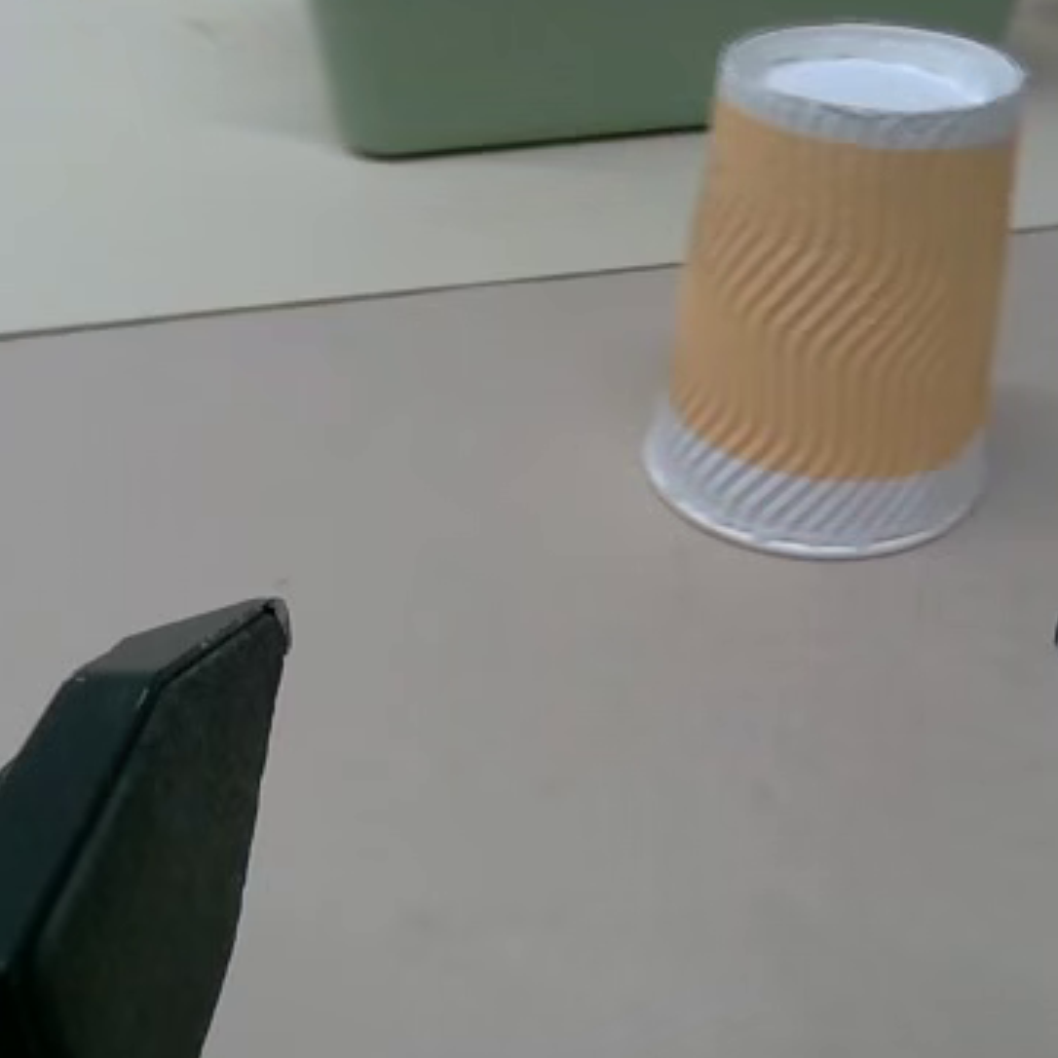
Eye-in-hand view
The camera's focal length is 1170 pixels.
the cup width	60 millimetres
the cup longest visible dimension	99 millimetres
